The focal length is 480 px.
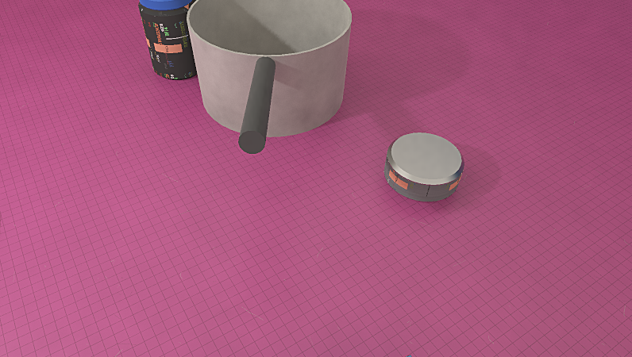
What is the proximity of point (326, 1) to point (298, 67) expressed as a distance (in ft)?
0.528

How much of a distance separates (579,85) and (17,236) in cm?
74.4

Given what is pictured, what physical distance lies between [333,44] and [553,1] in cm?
57.4

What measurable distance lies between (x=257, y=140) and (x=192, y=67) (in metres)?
0.338

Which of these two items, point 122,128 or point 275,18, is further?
point 275,18

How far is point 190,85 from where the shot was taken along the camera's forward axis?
0.679m

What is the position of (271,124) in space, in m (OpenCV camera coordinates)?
(-0.055, -0.066, 0.589)

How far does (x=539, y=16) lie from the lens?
86.0cm

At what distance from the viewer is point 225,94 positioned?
573 millimetres

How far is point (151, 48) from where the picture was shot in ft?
2.156

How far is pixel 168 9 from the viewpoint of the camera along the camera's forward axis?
61.2cm

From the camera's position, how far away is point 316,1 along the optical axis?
2.172 feet

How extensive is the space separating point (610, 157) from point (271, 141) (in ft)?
1.363

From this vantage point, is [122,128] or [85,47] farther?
[85,47]

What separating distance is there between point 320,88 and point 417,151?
0.138 m

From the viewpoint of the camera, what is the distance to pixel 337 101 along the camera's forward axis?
63.0 centimetres

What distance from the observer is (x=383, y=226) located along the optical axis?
50.7cm

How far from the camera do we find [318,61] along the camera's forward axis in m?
0.549

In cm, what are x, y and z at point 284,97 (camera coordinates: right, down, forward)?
(-3.6, -9.4, 56.4)

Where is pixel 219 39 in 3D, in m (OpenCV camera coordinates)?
(-0.135, -0.195, 0.677)
